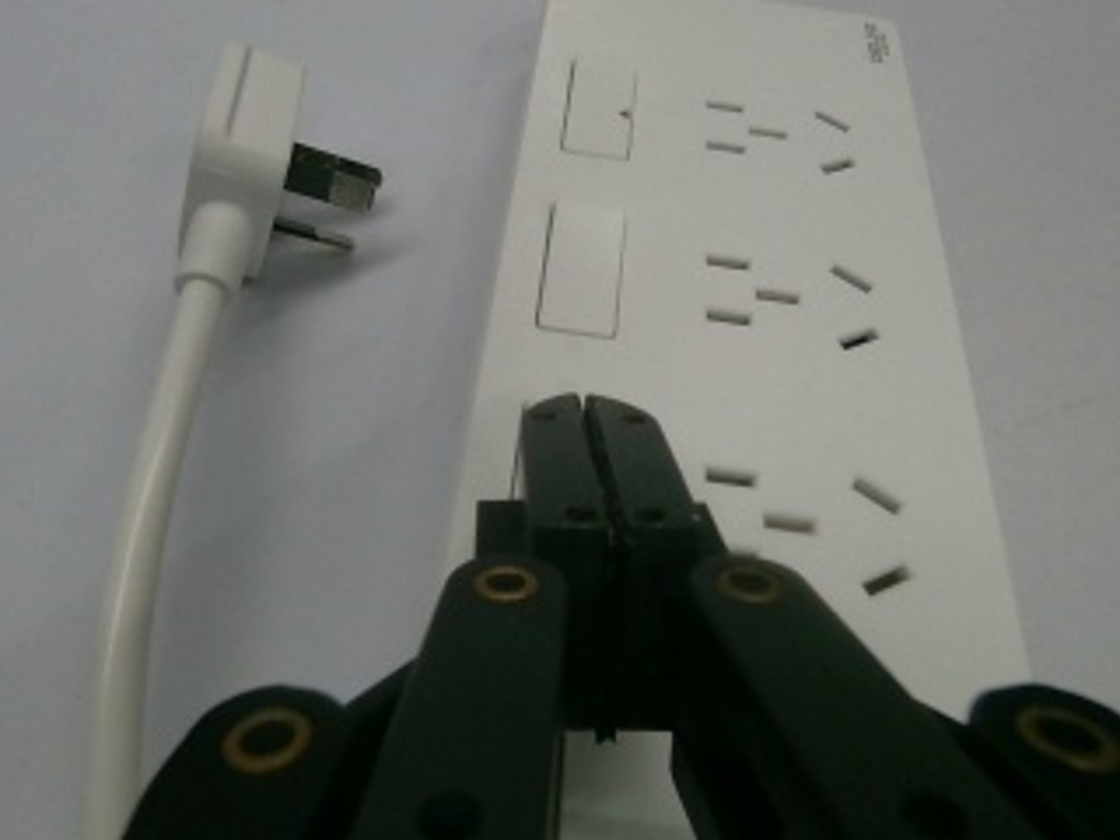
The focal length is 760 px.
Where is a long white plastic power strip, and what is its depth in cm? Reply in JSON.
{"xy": [722, 292], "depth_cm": 13.7}
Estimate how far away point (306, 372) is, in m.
0.152
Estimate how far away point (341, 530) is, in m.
0.137
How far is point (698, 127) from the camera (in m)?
0.158
